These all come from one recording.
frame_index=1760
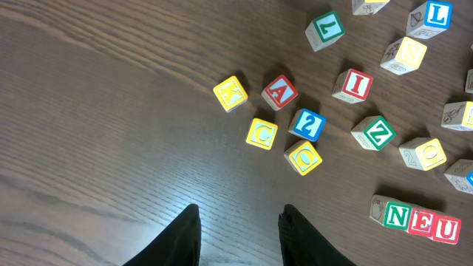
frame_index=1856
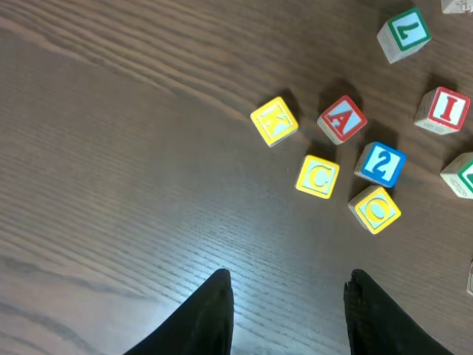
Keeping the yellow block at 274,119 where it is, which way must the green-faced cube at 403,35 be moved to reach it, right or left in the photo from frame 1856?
Left.
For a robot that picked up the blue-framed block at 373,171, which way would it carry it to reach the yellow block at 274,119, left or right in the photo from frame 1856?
Left.
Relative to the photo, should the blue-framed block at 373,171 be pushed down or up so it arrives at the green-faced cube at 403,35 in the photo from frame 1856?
Up.
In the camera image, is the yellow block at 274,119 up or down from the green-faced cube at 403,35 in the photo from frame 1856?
Down.
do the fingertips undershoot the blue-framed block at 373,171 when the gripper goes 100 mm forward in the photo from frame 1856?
Yes.
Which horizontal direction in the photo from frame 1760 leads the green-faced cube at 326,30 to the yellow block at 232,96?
Left.
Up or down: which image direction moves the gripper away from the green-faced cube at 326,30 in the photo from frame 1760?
Down.
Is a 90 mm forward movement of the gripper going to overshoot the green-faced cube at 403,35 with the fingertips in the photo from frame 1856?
No.
